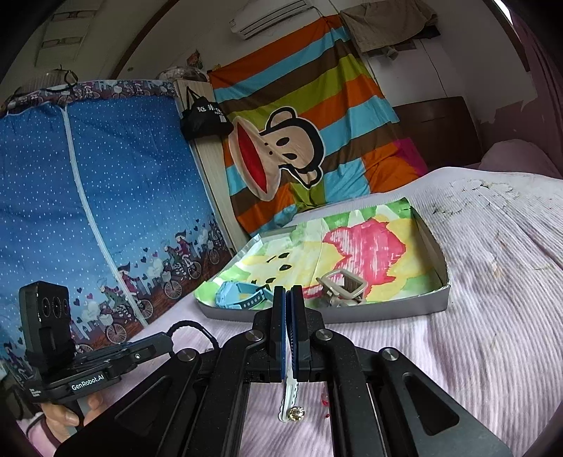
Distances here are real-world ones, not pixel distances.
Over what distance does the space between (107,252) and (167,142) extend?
0.705 m

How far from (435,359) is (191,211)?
1202 millimetres

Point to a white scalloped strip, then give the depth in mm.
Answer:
[289,394], 161 mm

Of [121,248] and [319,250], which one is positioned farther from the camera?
[121,248]

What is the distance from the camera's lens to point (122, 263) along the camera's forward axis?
2.348ft

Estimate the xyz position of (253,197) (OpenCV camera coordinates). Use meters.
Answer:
(-0.200, -0.268, 1.446)

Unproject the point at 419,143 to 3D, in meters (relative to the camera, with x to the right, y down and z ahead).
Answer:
(0.967, -0.664, 1.198)

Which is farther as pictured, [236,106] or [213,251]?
[236,106]

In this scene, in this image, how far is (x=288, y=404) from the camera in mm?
152

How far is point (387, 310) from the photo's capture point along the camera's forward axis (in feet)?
0.620

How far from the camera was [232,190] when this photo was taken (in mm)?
1493

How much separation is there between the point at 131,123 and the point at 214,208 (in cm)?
78.1

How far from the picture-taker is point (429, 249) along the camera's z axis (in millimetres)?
254

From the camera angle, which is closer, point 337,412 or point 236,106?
point 337,412

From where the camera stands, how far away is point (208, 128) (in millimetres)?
1200

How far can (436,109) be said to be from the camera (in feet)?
3.430

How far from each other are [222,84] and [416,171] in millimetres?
1623

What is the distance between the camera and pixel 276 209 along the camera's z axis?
1.364 m
